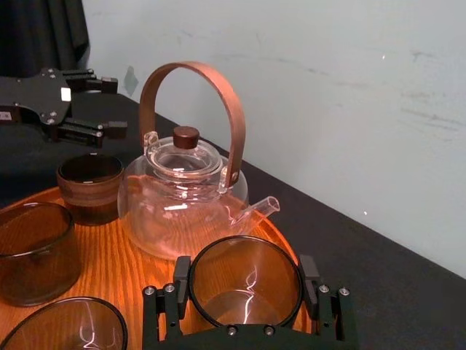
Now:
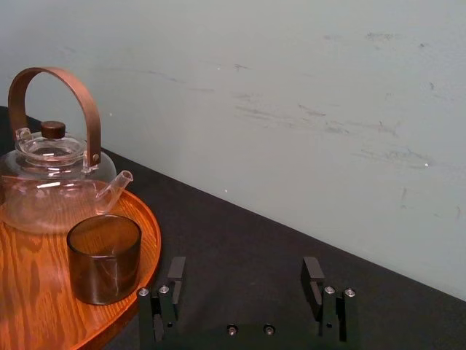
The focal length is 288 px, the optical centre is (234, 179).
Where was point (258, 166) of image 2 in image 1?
[423, 191]
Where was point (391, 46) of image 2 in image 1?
out of view
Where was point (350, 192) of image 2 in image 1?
out of view
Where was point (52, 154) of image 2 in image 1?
[183, 169]
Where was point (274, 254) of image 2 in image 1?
[456, 326]
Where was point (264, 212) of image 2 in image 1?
[420, 250]
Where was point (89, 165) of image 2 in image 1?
[227, 185]
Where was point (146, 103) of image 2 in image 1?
[271, 97]
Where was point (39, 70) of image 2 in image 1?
[177, 65]
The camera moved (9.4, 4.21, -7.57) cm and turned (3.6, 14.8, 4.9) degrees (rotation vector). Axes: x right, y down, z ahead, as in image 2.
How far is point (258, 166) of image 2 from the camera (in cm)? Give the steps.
Same point in image 1: (423, 191)
Lens distortion: small
Corrected for the turn = (423, 191) rotated by (-3.6, -14.8, -4.9) degrees = (332, 195)
Parallax in x = 332 - 258 = 74 px
Pixels from centre = 332 - 234 = 98 px
Depth = (focal length * move right - pixels from centre * move ahead) / parallax = (288 * 9.4 - 98 * (-7.57)) / 74 = (2707.2 - (-741.86)) / 74 = 3449.06 / 74 = 46.6 cm
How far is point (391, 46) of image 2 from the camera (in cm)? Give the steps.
Same point in image 1: out of view, so can't triangulate
Estimated depth ~ 33.4 cm
